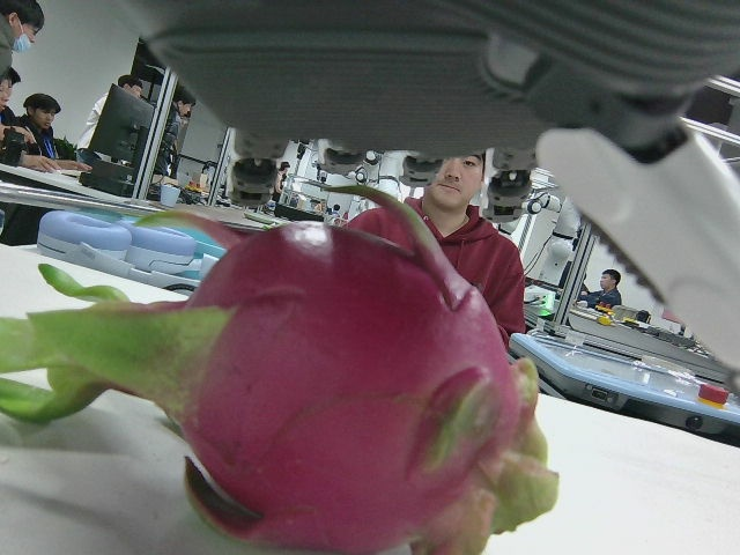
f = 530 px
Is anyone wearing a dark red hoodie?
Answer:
Yes, a person in the background is wearing one.
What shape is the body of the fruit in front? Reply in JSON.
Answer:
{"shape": "round"}
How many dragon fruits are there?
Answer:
Just one.
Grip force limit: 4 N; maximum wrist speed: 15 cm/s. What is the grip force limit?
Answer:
The grip force limit is 4 N.
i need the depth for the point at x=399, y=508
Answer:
0.140 m
